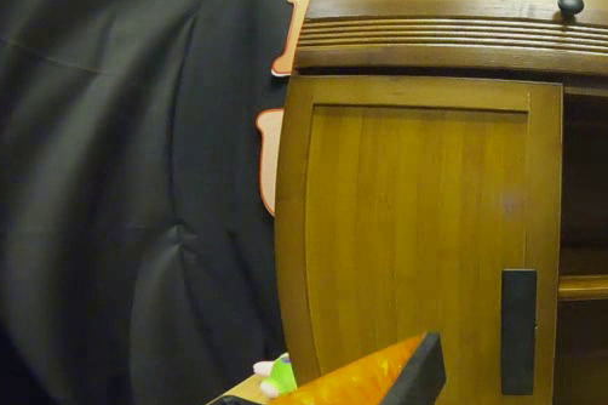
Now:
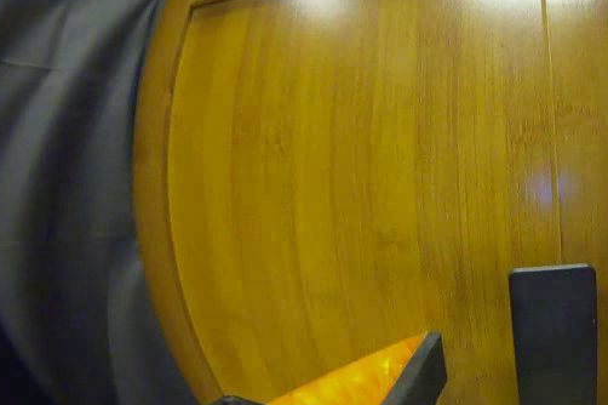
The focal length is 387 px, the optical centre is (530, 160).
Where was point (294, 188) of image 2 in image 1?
[392, 225]
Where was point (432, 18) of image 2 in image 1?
[469, 145]
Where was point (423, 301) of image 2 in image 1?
[455, 284]
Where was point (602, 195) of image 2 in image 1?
[545, 239]
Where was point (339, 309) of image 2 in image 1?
[409, 287]
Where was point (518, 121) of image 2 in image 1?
[509, 201]
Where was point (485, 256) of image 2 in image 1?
[487, 263]
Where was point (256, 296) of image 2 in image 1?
[358, 280]
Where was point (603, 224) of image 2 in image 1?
[545, 252]
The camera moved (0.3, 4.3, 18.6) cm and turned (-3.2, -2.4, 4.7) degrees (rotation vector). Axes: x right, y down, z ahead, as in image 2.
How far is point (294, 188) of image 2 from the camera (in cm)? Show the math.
Match in image 1: (392, 225)
Lens distortion: too large to triangulate
Estimated depth ≈ 15.7 cm
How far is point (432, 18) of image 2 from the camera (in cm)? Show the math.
Match in image 1: (469, 145)
Lens distortion: too large to triangulate
Estimated depth ≈ 16.5 cm
